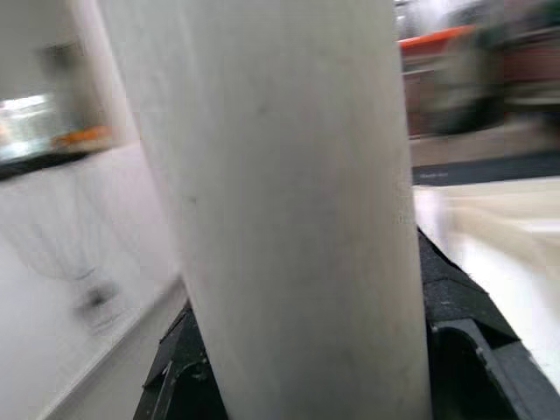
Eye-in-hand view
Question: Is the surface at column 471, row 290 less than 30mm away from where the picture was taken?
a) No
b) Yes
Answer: a)

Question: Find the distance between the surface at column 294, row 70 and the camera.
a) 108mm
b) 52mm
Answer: b)

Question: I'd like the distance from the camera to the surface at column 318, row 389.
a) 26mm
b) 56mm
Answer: b)

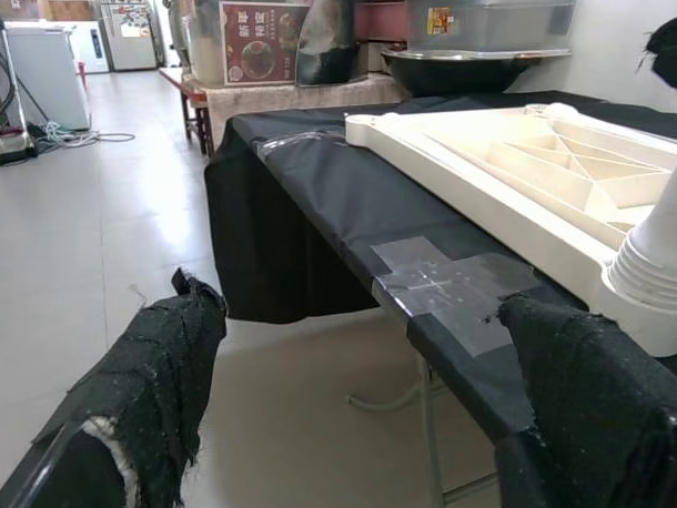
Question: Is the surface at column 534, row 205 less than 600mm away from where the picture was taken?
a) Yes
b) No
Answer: a)

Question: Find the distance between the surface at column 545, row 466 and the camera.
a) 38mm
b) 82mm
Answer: b)

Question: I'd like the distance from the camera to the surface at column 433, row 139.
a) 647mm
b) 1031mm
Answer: a)

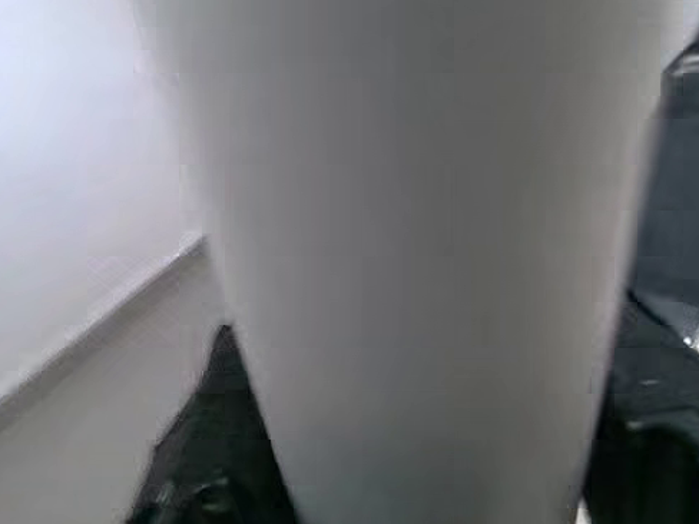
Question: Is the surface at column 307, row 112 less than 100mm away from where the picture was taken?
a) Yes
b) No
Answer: a)

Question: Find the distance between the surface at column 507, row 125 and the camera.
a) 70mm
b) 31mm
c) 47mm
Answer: c)

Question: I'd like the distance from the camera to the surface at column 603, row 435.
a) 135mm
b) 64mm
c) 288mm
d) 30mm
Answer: b)

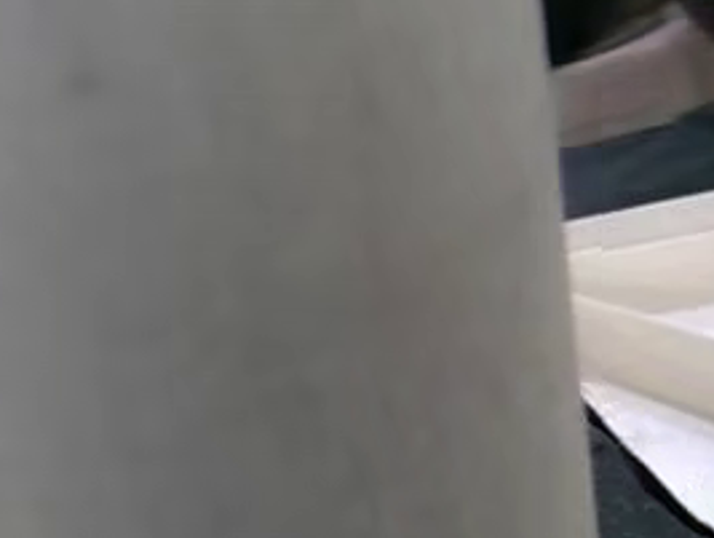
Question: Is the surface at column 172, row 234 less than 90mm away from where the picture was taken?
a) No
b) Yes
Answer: b)

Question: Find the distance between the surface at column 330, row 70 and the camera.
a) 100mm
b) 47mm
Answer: b)

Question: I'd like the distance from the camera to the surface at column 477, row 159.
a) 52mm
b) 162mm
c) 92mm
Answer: a)

